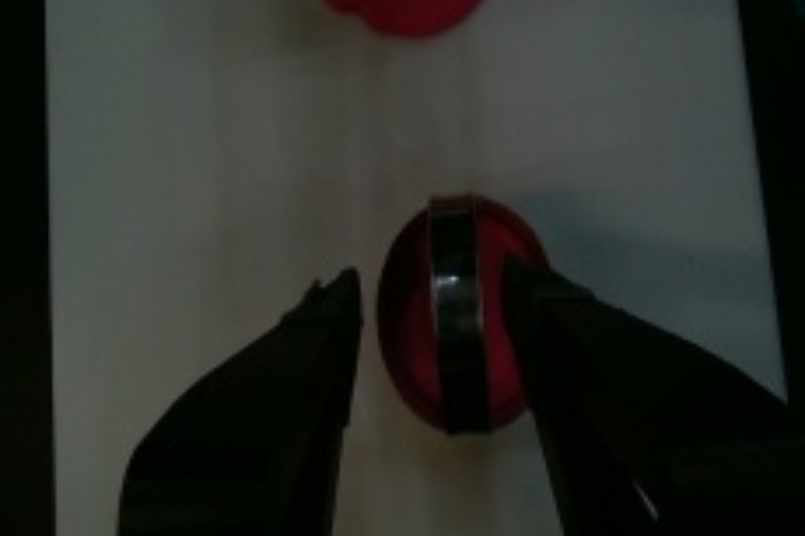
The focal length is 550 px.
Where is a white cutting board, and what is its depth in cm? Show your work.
Position in the image: (225, 141)
Opposite edges: (50, 180), (753, 166)
Size in pixels = sqrt((753 - 50)^2 + (180 - 166)^2) = 703 px
Actual size ≈ 27.2 cm
Distance = focal length * actual size / size in pixels = 550 * 27.2 / 703 = 21.3 cm
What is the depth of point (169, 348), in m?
0.213
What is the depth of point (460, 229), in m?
0.136
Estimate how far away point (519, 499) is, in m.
0.191
